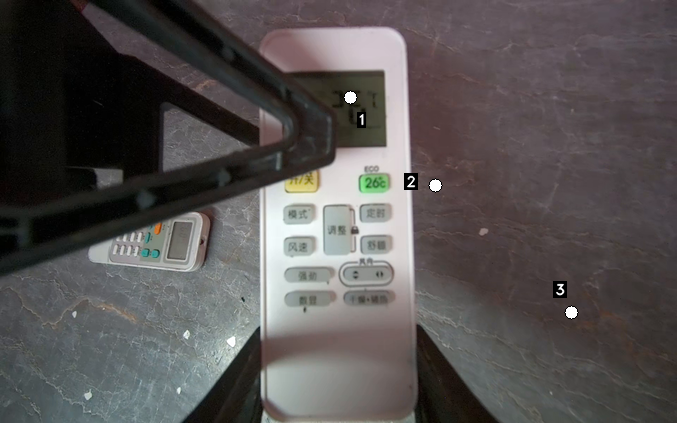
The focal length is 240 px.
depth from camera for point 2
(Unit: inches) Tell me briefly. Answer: Its depth is about 8.6 in.
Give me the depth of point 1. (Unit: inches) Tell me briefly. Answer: About 3.4 in from the camera.
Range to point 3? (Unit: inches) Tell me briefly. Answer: Approximately 7.0 in.
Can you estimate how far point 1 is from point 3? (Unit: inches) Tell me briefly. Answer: Approximately 8.8 in.
